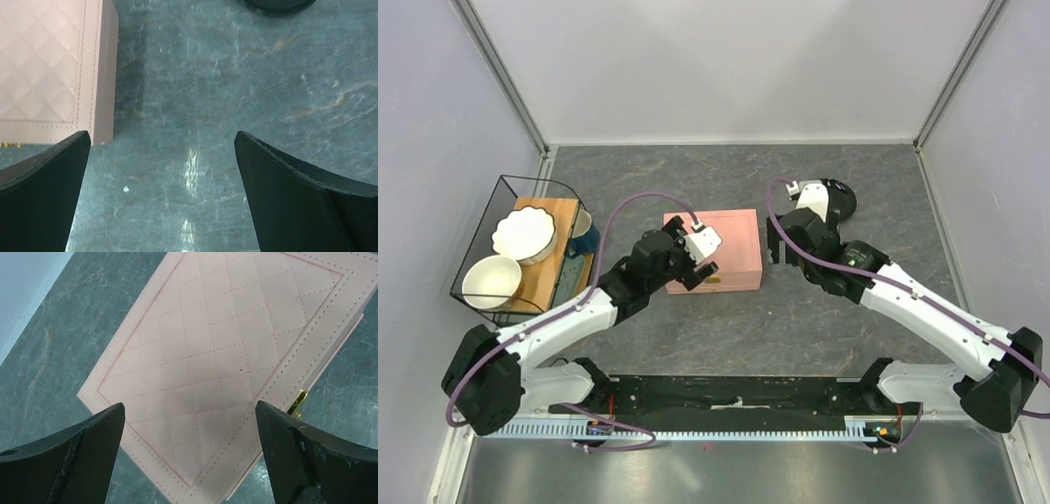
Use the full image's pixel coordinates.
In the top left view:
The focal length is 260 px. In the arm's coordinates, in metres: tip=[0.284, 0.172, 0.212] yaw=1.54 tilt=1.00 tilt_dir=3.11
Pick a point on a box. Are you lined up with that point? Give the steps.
Box: pixel (26, 54)
Spot straight below the gripper: (163, 136)
Error right in the image ≈ -0.132 m
Error up in the image ≈ 0.080 m
Image right, in the arm's axes = (cos(yaw), sin(yaw)) = (cos(1.54), sin(1.54)) = (0.031, 1.000)
Image up, in the arm's axes = (-sin(yaw), cos(yaw)) = (-1.000, 0.031)
Move = error right × image right + error up × image up = -0.132 × (0.031, 1.000) + 0.080 × (-1.000, 0.031) = (-0.084, -0.130) m
New position = tip + move = (0.284, 0.172) + (-0.084, -0.130) = (0.200, 0.042) m
Distance to move = √((-0.084)² + (-0.130)²) = 0.155 m
Lined up (within 0.02 m)? 0.155 ≥ 0.02, so no
